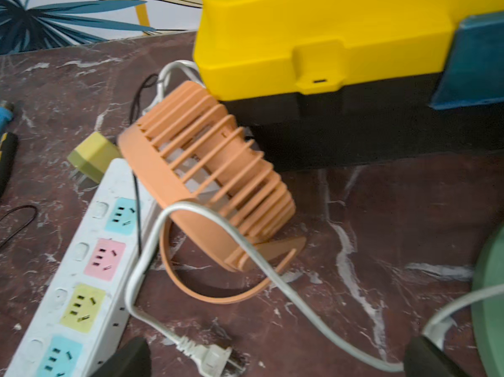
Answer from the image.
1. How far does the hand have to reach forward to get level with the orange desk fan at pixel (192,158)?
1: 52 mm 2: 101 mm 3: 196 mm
2
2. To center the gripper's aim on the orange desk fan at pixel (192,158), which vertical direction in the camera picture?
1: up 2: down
1
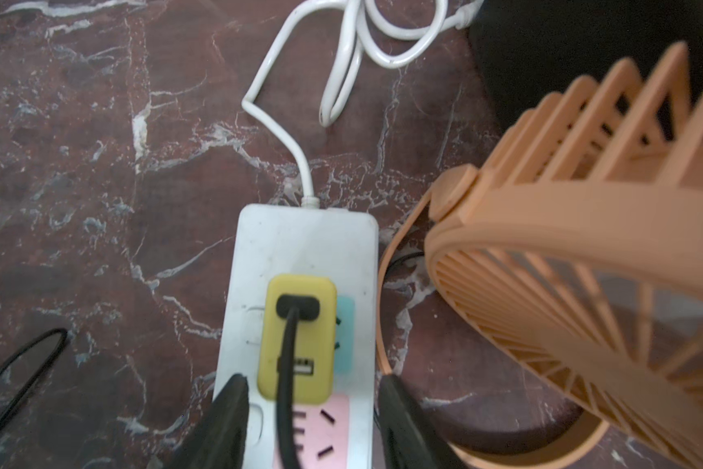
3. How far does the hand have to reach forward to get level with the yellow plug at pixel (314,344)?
6 mm.
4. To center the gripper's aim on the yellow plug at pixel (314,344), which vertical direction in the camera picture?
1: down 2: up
2
